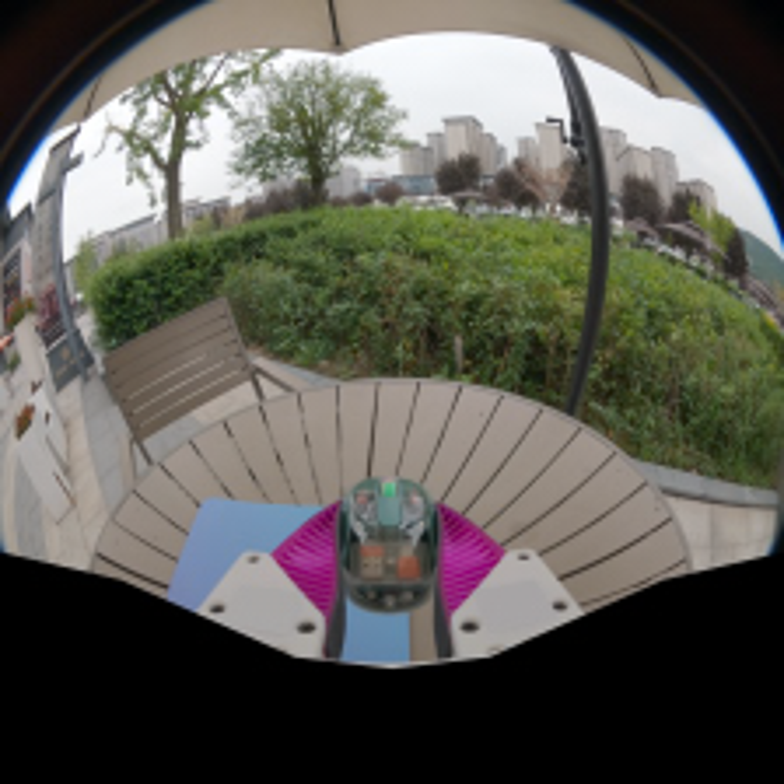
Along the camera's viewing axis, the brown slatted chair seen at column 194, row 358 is 80.4 centimeters out.
